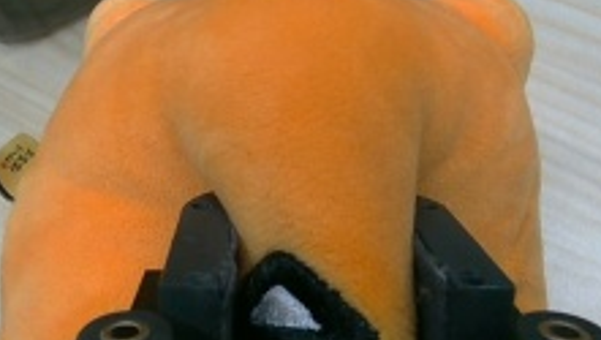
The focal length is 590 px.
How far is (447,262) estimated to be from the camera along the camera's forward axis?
7.8cm

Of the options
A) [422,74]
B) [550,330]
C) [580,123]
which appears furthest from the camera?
[580,123]

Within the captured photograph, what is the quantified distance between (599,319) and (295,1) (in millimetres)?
142

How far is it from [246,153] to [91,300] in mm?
35

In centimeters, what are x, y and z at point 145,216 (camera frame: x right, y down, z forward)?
(-2.6, 0.8, 9.8)

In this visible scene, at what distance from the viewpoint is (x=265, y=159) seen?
0.083 metres

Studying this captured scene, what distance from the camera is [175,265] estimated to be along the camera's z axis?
2.92 inches

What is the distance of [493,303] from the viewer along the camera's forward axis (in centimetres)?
7.3

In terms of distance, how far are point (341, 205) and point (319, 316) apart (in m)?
0.015

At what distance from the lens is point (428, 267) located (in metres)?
0.079

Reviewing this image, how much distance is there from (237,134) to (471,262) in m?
0.036

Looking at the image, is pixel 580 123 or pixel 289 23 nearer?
pixel 289 23

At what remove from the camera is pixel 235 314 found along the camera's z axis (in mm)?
79

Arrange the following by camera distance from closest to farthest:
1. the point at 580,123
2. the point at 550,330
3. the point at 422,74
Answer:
the point at 550,330 < the point at 422,74 < the point at 580,123

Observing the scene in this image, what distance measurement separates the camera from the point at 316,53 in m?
0.087

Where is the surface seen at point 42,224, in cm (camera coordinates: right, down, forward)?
(-4.7, 1.0, 10.5)

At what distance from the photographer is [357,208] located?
8.1cm

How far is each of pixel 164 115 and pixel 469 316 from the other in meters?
0.055

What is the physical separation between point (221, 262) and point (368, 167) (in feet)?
0.080

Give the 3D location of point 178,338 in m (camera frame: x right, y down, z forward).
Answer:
(-0.015, 0.021, 0.070)

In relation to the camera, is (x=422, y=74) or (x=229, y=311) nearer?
(x=229, y=311)

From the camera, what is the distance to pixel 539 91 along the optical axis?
0.218 metres

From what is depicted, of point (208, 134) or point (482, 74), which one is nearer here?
point (208, 134)
